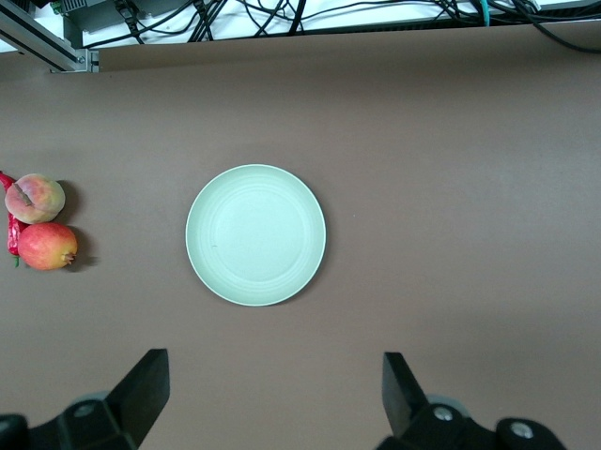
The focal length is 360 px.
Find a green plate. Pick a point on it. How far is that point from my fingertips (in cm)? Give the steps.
Where the fingertips would meet: pixel (279, 358), depth ≈ 16.4 cm
Green plate: pixel (255, 227), depth ≈ 59.9 cm
Forward = object depth − fingertip depth = 59.9 − 16.4 = 43.5 cm
Right of the fingertips ≈ -6.7 cm
Down from the fingertips ≈ -5.8 cm
Distance = √(forward² + right² + down²) = √(43.5² + (-6.7)² + (-5.8)²) = 44.4 cm
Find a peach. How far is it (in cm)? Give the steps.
Location: (34, 199)
Opposite edges: (18, 218), (51, 179)
Size in the image = √((51 − 18)² + (218 − 179)²) = 51 px
Actual size ≈ 7.7 cm
Distance from the camera = focal length × actual size / size in the image = 360 × 7.7 / 51 = 54.4 cm
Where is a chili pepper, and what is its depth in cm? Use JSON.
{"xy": [15, 225], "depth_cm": 60.1}
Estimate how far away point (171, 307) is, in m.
0.61
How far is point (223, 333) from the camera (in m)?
0.60
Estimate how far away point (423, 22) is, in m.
0.59
